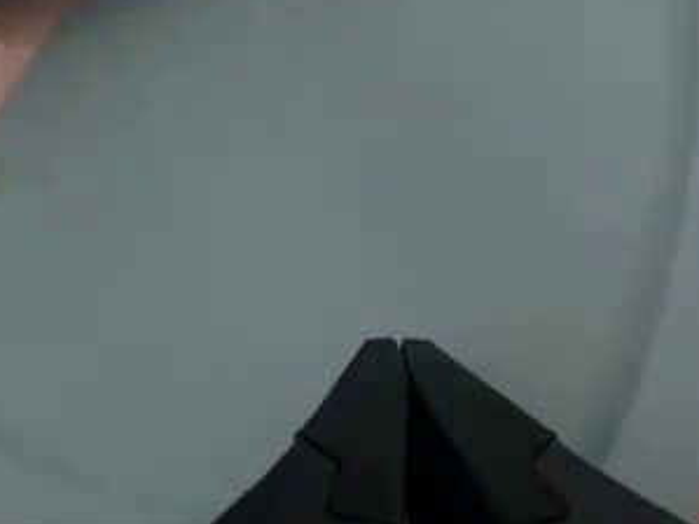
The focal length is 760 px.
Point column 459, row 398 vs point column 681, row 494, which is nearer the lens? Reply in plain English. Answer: Point column 459, row 398, by the look of it.
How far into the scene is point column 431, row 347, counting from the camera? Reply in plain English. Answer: 103 mm.
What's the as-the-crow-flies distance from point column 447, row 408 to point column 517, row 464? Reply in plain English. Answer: Approximately 14 mm.
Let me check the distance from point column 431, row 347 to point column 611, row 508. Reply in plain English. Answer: I get 44 mm.
